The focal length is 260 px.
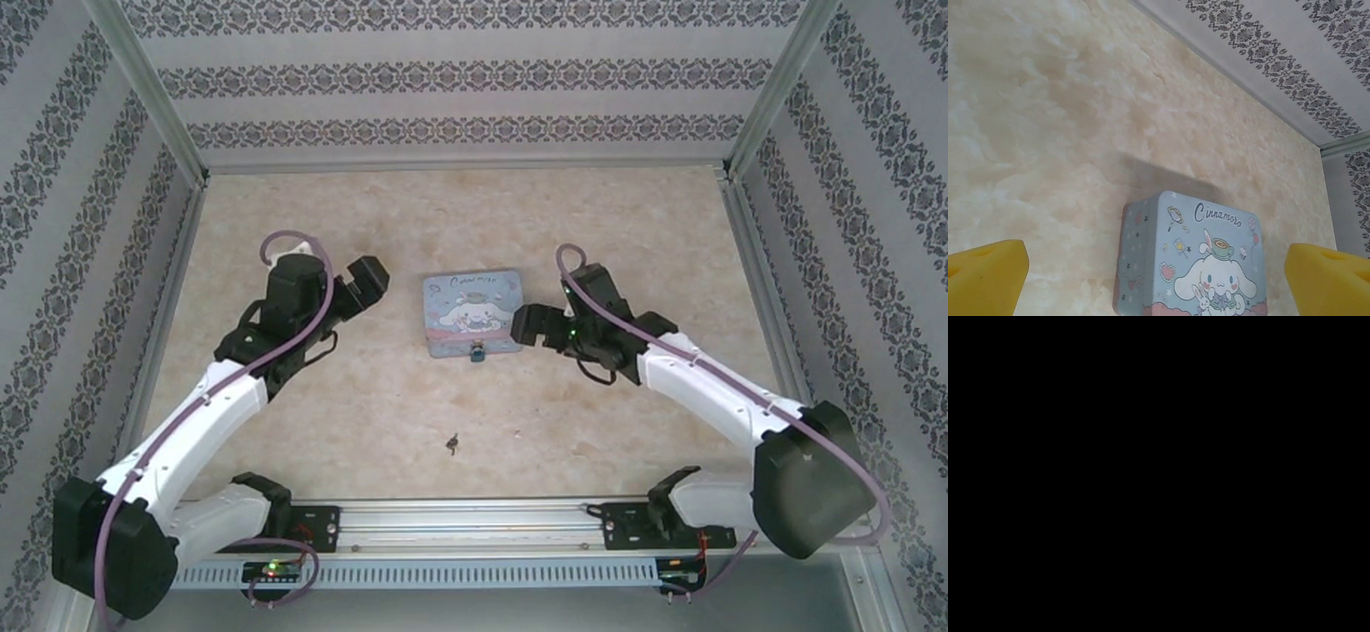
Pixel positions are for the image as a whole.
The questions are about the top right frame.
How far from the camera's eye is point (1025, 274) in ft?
0.31

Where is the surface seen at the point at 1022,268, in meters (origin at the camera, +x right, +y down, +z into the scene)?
(-0.047, 0.039, 0.092)

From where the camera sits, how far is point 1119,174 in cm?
32.8

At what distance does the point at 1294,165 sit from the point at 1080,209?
55.6 cm

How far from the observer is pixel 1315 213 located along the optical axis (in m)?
0.63

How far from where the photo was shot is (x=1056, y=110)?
30.2 cm

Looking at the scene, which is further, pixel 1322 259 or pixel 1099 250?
pixel 1099 250

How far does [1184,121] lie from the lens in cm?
43.3

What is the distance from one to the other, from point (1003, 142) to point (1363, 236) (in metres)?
0.85

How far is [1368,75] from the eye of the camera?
567 mm

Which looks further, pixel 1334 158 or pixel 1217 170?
pixel 1334 158

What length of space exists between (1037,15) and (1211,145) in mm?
322

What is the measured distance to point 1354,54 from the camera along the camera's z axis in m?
0.52

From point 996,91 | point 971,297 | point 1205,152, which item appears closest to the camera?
point 971,297

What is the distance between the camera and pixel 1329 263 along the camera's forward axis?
7.4 cm

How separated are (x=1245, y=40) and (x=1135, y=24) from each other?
0.772ft

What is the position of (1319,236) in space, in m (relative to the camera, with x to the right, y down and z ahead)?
(0.392, 0.182, 0.609)

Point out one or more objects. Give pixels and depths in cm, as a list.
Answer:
- tin (1192, 257): 26.2 cm
